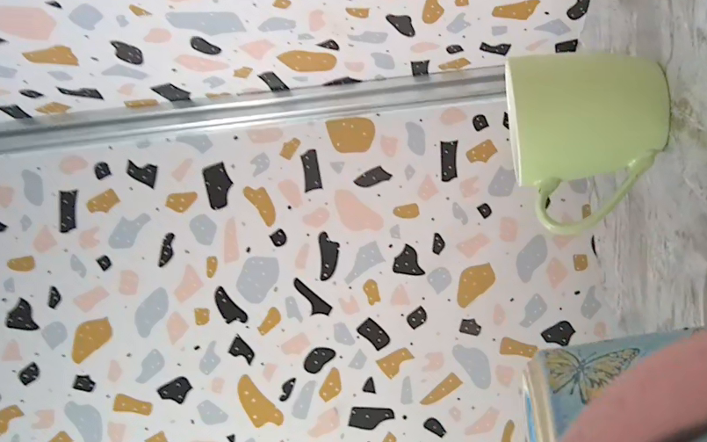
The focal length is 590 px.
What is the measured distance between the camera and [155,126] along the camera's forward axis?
2.926 feet

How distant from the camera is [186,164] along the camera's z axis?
89.6 centimetres

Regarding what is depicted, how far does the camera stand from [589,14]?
1.864ft

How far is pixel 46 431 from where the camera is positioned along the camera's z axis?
898mm

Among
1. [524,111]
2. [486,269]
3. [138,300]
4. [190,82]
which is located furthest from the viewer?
[138,300]

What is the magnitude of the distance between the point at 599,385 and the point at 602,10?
0.416 metres

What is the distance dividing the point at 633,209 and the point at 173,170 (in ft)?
2.079

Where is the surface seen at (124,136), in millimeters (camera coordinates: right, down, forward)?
(-280, -101, 908)

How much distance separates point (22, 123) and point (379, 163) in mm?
457

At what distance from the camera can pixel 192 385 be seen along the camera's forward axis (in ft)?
2.806

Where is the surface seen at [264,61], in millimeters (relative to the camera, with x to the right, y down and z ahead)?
(-92, -176, 772)

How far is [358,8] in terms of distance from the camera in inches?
25.91

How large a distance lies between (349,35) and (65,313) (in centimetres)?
51.5

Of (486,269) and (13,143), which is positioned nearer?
(486,269)

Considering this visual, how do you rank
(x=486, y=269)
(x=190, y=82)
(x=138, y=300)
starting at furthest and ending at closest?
(x=138, y=300), (x=190, y=82), (x=486, y=269)

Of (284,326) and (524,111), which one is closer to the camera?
(524,111)

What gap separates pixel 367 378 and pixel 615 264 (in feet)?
1.209

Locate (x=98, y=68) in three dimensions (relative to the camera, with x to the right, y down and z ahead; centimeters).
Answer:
(-26.9, -16.1, 79.5)

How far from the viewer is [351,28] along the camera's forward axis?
0.698 m

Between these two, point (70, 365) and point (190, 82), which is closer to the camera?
point (190, 82)

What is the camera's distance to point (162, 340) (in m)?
0.874

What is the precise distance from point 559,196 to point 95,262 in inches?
24.36

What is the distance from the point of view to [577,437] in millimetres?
72
